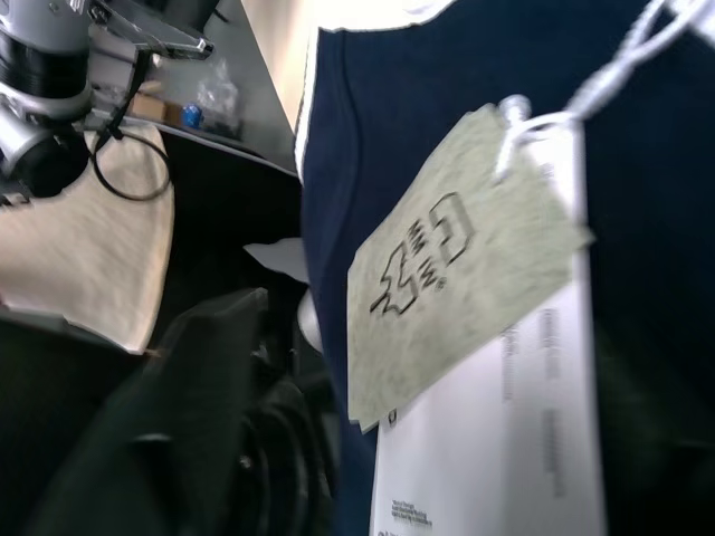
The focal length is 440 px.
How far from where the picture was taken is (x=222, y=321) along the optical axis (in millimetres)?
82

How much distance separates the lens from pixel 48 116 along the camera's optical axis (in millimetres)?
308

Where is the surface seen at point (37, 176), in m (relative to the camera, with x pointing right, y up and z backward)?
(-0.233, 0.067, -0.322)

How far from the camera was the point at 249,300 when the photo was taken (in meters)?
0.09

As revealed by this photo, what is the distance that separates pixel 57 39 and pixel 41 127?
0.07 m

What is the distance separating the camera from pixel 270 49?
0.31 meters

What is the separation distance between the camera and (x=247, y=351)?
0.09 m

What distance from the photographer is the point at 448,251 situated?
0.386 feet

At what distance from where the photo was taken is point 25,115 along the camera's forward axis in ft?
1.00

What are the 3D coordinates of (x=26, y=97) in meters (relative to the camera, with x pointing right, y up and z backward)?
(-0.221, 0.115, -0.295)

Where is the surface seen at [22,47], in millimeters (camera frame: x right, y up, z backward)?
(-205, 137, -271)

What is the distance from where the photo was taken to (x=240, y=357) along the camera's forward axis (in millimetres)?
83

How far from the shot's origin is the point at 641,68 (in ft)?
0.32
